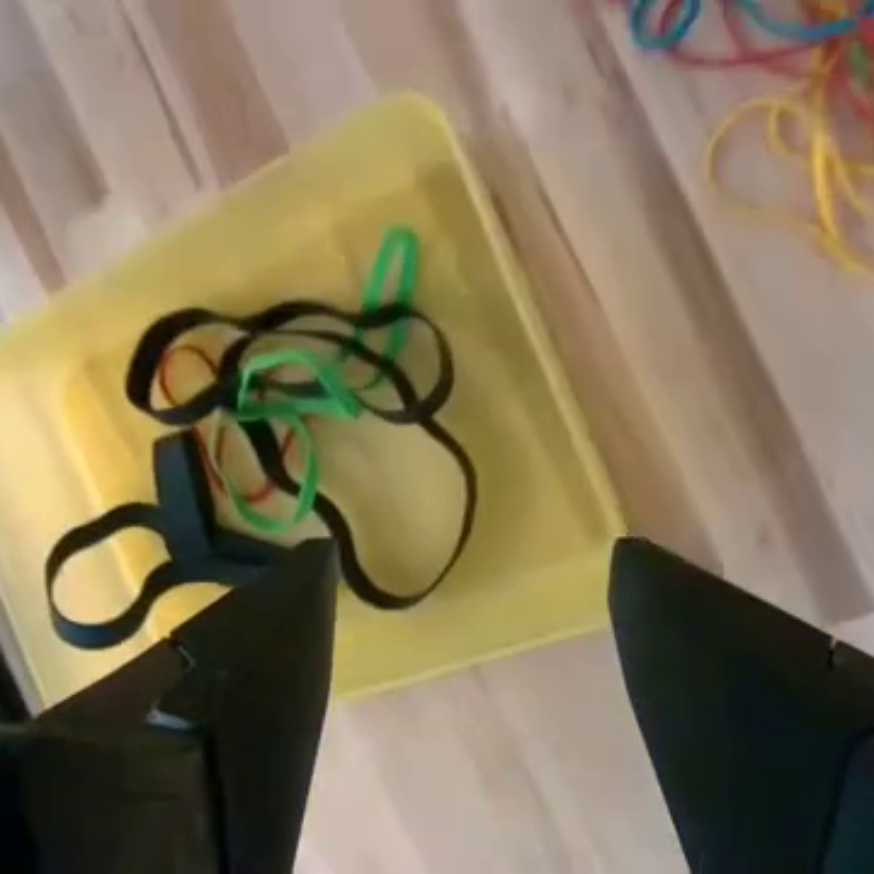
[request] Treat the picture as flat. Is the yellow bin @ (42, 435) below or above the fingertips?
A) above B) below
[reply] A
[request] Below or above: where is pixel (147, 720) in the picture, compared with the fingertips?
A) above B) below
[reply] B
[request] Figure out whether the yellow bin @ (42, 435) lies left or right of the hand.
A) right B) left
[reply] B
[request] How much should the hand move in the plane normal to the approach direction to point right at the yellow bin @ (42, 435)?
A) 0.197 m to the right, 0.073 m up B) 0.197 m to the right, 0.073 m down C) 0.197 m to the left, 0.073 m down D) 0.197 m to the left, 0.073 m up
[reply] C
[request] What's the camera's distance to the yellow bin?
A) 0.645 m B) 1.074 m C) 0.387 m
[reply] C
